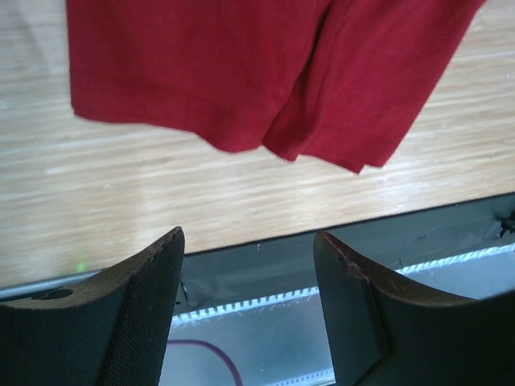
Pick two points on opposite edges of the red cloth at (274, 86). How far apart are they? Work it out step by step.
True size ≈ 24.2 cm
Edge pixels: (71, 86), (434, 86)
Size in pixels = 434 - 71 = 363 px
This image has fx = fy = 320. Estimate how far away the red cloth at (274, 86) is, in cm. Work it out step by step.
Depth = focal length * true size / size in pixels = 320 * 24.2 / 363 = 21.3 cm
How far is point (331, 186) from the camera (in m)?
0.29
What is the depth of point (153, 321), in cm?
9.9
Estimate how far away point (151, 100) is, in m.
0.20
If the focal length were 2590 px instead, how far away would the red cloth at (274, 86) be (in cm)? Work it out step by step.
Depth = focal length * true size / size in pixels = 2590 * 24.2 / 363 = 172.7 cm
